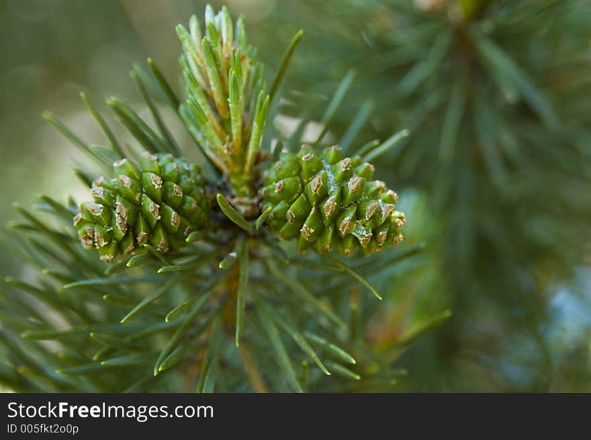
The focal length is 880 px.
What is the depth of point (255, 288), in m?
0.237
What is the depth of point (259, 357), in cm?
24.1
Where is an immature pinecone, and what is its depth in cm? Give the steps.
Position in the image: (330, 202)
Edge pixels: (266, 179), (399, 226)
Size in pixels = √((399 − 266)² + (226 − 179)²) = 141 px
Real size ≈ 3.2 cm
Distance from the camera = focal length × real size ÷ size in pixels = 880 × 3.2 ÷ 141 = 20.0 cm
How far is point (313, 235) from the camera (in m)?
0.201
